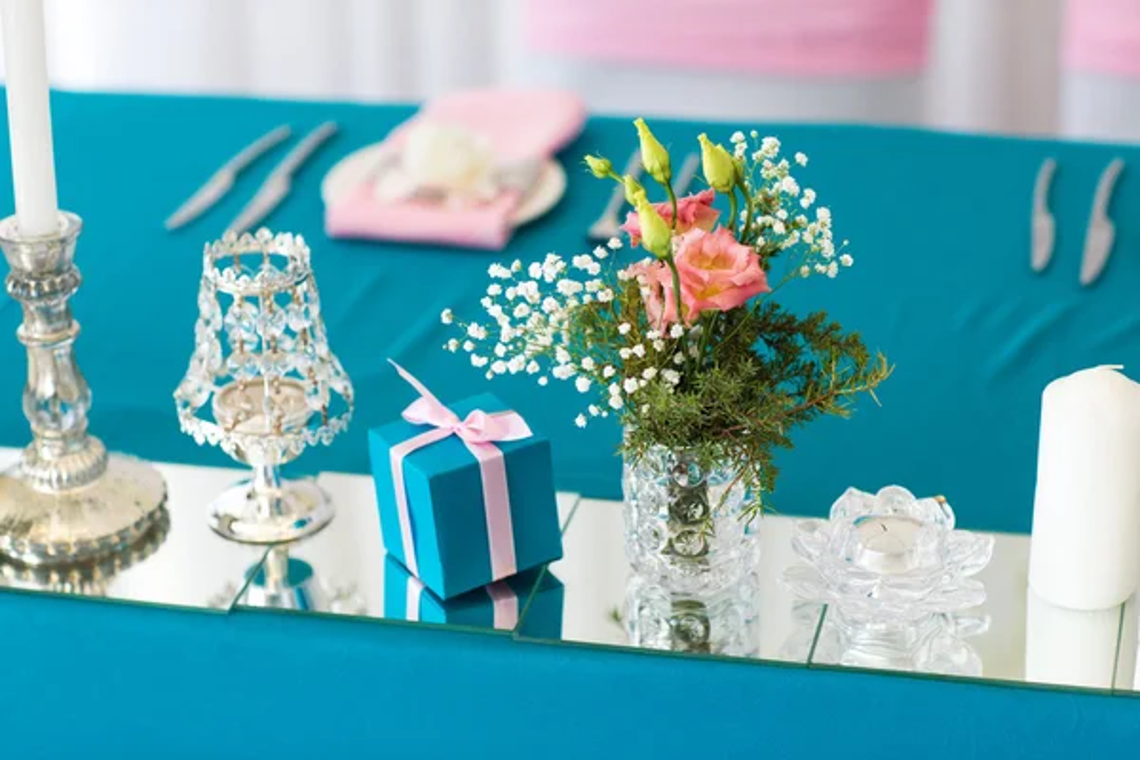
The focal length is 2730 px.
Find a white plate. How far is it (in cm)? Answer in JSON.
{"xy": [375, 156], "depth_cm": 207.6}
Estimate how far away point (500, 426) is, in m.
1.47
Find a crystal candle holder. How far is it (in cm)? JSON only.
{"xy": [263, 382], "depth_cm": 157.7}
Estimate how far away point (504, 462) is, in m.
1.45
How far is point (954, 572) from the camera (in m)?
1.45
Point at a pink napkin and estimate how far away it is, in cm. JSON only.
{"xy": [508, 143], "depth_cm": 212.0}
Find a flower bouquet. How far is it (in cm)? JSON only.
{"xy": [686, 344], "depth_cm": 139.5}
